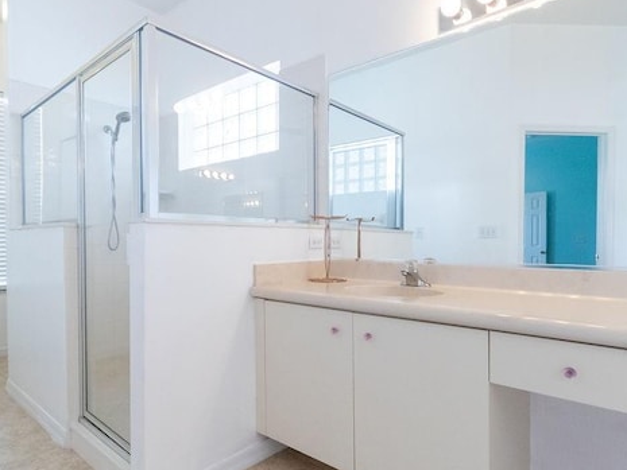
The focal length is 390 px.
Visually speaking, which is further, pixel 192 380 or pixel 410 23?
pixel 410 23

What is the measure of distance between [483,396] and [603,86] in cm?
118

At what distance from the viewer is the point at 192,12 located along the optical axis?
3.07 metres

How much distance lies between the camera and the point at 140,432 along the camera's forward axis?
4.49 ft

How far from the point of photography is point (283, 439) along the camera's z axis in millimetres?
1616

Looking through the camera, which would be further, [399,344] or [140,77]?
[140,77]

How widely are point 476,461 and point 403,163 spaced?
1.32 metres

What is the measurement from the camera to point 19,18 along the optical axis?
8.41ft

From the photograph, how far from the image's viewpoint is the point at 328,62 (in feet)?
7.02

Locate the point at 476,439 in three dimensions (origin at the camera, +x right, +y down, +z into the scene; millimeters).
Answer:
(467, 588, 1099)

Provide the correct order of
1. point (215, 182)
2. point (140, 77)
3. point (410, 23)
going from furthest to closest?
point (215, 182) → point (410, 23) → point (140, 77)

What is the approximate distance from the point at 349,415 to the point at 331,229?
40.3 inches

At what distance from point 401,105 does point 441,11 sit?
1.36ft

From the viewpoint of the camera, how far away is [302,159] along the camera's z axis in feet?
7.38

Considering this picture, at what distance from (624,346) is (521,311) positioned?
249 mm

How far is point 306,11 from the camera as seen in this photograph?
2265mm

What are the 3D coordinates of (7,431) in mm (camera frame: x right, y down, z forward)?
(-1620, 1044, 2018)

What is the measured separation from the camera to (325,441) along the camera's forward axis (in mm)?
1459

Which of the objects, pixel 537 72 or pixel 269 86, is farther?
pixel 269 86

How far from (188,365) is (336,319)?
609mm

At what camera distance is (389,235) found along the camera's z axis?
2000 mm

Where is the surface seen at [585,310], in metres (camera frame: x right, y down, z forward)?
(0.79, 0.22, 1.13)

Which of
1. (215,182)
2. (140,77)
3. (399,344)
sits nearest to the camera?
(399,344)
